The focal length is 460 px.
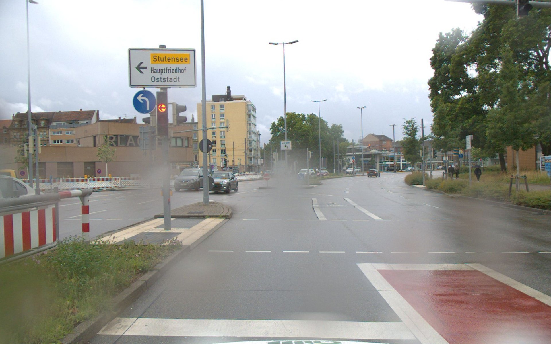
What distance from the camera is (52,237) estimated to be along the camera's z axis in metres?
7.04

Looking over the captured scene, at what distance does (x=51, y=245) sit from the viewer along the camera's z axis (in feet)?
22.0

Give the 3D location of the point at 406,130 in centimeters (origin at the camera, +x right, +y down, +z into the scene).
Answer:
(1412, -409, 5190)

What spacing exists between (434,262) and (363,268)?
1306 mm

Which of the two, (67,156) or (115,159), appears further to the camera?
(67,156)

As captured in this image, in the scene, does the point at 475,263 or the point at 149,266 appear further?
the point at 475,263

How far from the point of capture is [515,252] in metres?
8.72

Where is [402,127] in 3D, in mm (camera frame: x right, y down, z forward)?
(13895, -4469, 52489)

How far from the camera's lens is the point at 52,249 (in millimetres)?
7610

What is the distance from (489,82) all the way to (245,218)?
3558 centimetres

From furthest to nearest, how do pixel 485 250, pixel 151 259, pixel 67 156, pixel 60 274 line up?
pixel 67 156 > pixel 485 250 > pixel 151 259 > pixel 60 274

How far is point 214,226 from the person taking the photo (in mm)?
12851

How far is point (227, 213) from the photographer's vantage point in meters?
15.4

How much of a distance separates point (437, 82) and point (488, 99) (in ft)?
26.3

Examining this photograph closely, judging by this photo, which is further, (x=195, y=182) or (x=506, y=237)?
(x=195, y=182)

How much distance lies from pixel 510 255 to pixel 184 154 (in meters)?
58.6

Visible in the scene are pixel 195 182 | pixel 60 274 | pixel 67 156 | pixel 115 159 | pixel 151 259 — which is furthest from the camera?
pixel 67 156

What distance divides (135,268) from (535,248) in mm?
7609

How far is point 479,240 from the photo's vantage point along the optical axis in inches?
407

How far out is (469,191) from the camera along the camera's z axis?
25929mm

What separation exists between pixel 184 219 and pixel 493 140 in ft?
47.4

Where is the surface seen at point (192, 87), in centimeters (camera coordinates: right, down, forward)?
(-228, -203, 1207)

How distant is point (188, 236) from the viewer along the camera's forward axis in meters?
10.9
